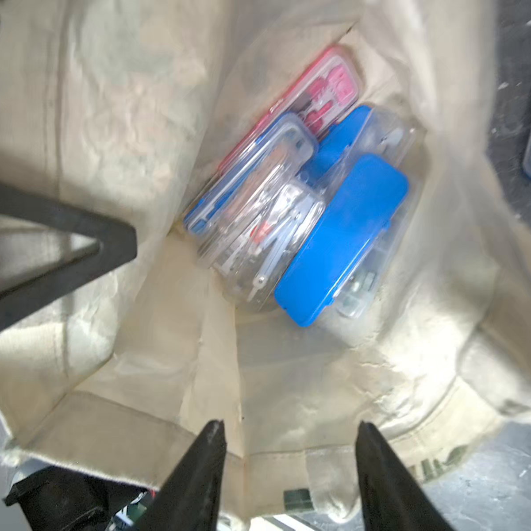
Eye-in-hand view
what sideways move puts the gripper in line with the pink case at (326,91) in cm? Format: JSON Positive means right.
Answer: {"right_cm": 2.4}
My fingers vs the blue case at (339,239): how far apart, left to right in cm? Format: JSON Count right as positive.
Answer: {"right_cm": 3.5}
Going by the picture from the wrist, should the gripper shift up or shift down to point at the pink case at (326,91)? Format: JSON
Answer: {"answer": "up"}
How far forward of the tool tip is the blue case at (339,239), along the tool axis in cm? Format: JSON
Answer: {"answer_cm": 17.5}
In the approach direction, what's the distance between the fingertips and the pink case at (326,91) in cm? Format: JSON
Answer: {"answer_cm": 23.4}
